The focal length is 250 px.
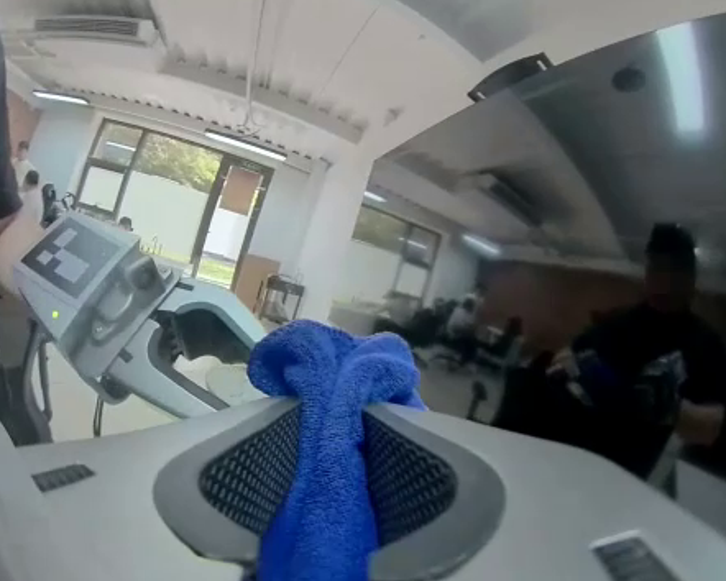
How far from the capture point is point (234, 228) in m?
3.75

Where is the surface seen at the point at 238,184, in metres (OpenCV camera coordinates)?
(-2.056, -1.770, 3.610)

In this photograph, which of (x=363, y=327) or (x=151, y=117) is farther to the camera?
(x=151, y=117)

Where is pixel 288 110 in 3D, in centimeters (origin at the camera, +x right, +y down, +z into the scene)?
(-77.3, -193.7, 220.4)

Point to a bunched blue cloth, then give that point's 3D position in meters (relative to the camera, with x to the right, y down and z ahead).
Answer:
[322, 486], at (-0.016, 0.087, 0.093)

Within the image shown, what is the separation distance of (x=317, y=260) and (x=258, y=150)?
1.73 metres

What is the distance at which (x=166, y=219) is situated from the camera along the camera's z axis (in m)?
3.18

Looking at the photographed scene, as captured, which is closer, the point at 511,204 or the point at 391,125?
the point at 511,204

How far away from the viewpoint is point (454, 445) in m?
0.07

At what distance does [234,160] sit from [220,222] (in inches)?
42.57

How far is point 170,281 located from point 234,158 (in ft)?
14.43

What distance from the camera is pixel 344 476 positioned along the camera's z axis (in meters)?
0.09

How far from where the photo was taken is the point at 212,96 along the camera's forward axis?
83.71 inches

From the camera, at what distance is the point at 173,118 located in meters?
2.50

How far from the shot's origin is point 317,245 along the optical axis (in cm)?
307.1

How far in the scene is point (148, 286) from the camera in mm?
149

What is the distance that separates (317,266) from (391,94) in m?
1.98

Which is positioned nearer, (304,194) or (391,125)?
(391,125)
